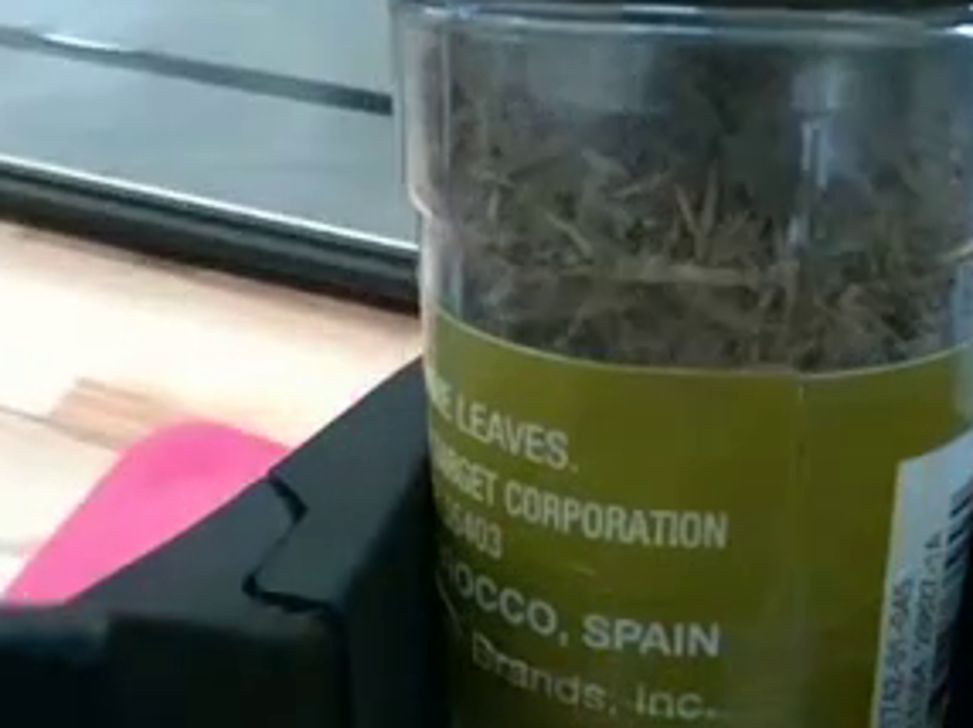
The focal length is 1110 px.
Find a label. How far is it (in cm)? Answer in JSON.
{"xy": [709, 518], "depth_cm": 6.4}
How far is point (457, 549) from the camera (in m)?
0.075
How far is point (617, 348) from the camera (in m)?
0.063
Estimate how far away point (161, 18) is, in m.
2.640
